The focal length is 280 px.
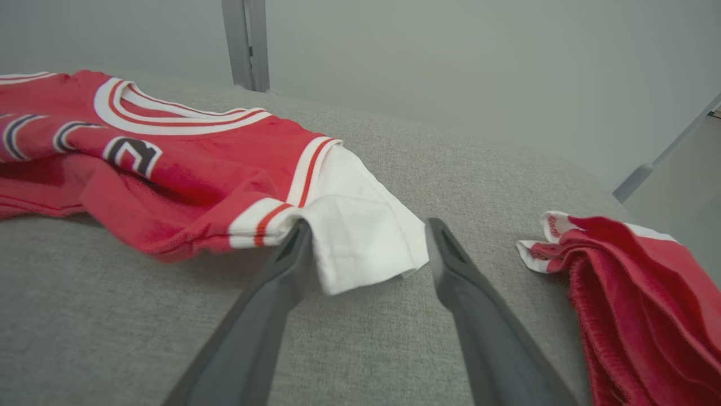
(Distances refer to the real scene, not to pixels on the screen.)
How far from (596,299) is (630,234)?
3.7 centimetres

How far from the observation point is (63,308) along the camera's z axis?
0.12 meters

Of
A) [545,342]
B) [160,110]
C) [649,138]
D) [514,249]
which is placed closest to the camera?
[545,342]

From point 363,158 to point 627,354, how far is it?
19.8 cm

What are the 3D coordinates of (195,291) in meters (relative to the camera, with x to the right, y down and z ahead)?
(-0.078, 0.044, 0.132)

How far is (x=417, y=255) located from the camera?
0.541 feet

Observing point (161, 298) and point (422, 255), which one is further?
point (422, 255)

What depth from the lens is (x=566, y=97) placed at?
0.56m

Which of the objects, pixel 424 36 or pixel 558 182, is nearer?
pixel 558 182

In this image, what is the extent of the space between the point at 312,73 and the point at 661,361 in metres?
0.61

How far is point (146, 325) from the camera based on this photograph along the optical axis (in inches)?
4.67

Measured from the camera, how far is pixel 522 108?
23.07 inches

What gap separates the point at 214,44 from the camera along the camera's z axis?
54.3 centimetres

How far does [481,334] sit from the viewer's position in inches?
2.55

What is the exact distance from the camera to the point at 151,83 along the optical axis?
0.945 feet

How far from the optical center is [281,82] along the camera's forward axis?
587 mm

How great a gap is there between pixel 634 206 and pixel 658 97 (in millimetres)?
316

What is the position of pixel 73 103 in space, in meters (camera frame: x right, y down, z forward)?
(-0.224, -0.076, 0.208)

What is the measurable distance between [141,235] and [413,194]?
6.58 inches

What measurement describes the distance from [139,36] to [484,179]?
0.69 m

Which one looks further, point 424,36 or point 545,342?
point 424,36

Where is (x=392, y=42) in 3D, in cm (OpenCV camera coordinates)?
(6.3, -29.8, 52.2)

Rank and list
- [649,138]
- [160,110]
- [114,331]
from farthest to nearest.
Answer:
1. [649,138]
2. [160,110]
3. [114,331]
